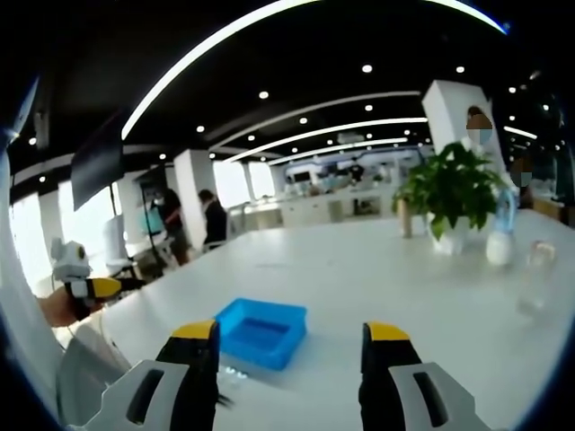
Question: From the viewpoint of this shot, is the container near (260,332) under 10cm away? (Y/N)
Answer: N

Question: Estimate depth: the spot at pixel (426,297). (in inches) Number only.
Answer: 12.6

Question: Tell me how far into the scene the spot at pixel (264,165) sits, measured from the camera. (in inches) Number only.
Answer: 167.3

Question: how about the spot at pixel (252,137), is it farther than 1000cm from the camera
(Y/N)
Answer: N

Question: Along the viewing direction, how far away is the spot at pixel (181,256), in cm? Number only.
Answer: 232.5

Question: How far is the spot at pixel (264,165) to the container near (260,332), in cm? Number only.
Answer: 429.2

